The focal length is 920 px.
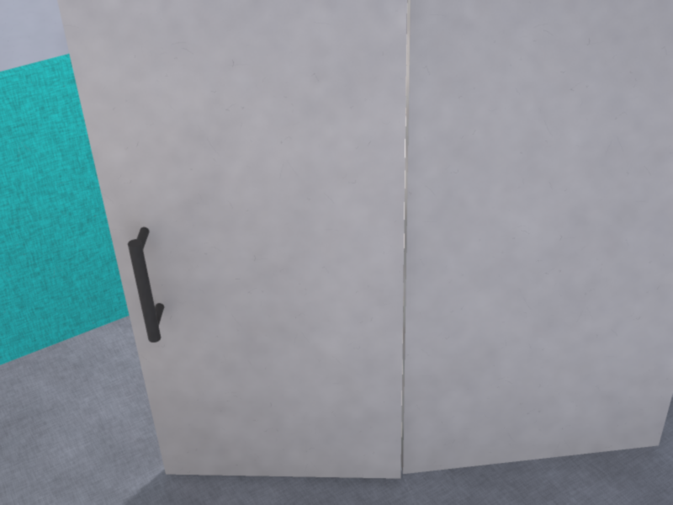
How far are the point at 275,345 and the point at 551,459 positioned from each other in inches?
12.94

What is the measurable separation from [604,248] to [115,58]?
0.43m

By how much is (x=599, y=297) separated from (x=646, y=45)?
243mm

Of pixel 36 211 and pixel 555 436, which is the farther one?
pixel 36 211

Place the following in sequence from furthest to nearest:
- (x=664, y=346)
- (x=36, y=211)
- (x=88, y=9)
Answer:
(x=36, y=211)
(x=664, y=346)
(x=88, y=9)

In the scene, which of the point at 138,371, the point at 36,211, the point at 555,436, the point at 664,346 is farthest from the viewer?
the point at 36,211

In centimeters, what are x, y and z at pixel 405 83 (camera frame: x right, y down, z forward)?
(4.9, -12.1, 66.4)

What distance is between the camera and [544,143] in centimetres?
71.7

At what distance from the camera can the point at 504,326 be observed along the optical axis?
0.83m

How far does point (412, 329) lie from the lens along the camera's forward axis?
822 millimetres

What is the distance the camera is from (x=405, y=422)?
2.937ft

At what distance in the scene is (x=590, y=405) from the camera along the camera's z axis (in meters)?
0.91

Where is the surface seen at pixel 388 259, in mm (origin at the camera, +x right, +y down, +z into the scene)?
(43, 6, 763)

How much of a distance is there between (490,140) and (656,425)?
407 millimetres

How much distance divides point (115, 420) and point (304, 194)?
0.43 metres

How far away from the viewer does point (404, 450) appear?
921mm

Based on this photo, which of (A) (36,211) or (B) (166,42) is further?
(A) (36,211)

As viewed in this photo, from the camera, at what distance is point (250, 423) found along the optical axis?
2.937 ft

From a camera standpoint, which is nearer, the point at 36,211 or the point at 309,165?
the point at 309,165

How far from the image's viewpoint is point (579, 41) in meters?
0.67

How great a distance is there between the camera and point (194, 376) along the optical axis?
2.818 feet

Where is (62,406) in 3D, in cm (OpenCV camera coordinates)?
(-30.7, 17.3, 103.3)

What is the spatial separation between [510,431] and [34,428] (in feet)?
1.68
